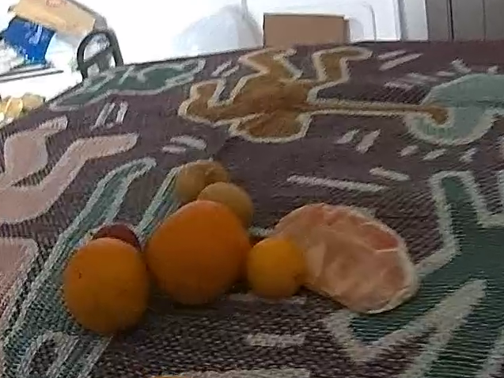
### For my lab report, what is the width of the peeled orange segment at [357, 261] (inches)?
1.5

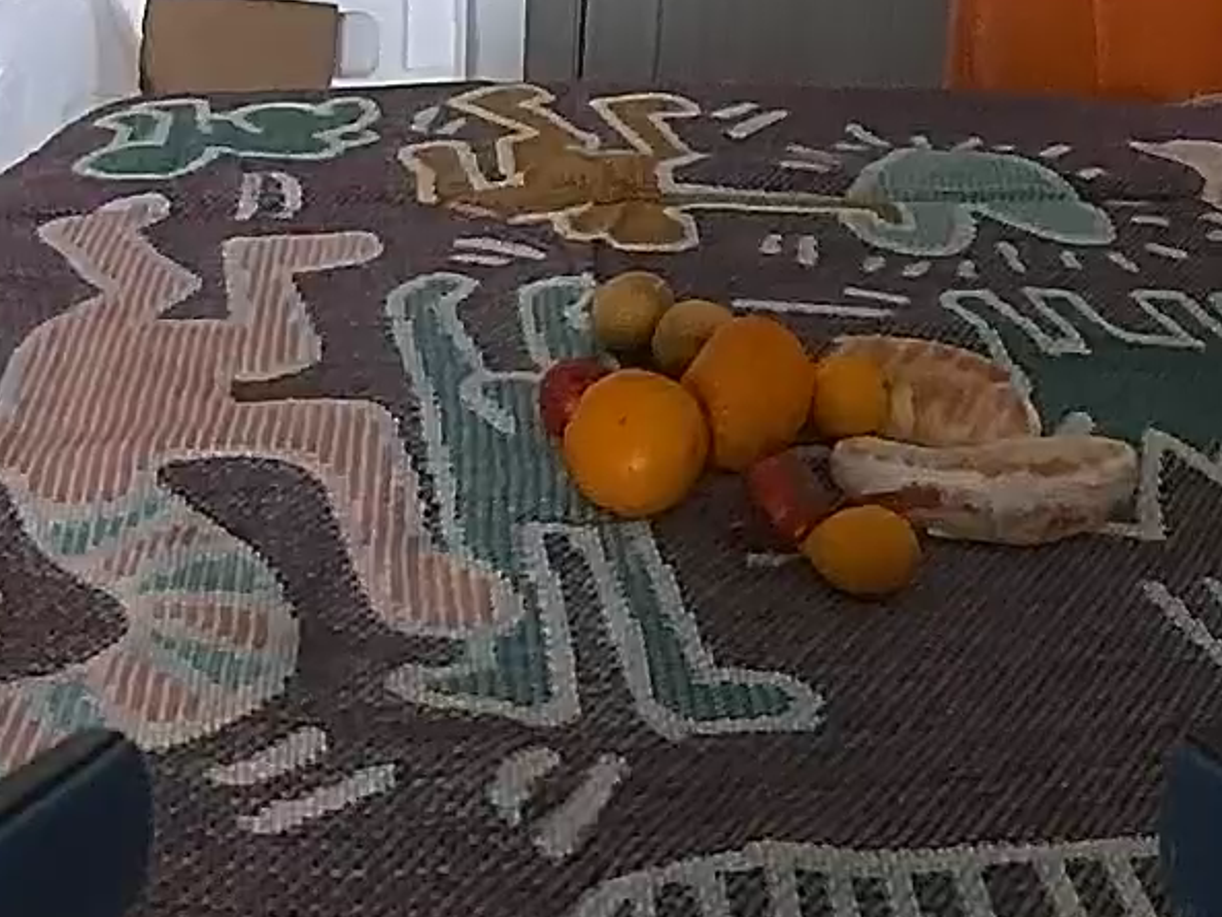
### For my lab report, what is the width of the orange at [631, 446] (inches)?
1.5

